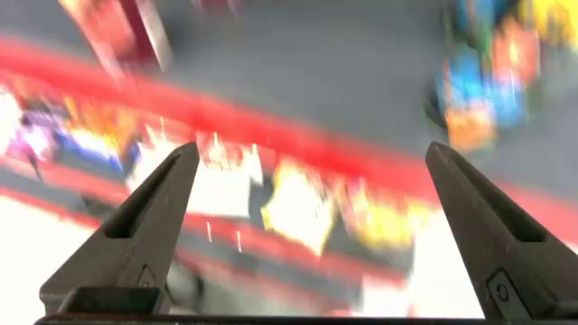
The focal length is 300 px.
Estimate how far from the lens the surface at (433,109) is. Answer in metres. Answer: 0.253 m
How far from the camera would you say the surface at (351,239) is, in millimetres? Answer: 617 mm
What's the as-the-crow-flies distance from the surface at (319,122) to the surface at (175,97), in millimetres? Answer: 128 mm
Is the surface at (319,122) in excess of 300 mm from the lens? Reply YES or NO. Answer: NO
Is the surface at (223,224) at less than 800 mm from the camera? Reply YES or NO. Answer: YES
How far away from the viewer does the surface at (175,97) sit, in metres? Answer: 0.264 m
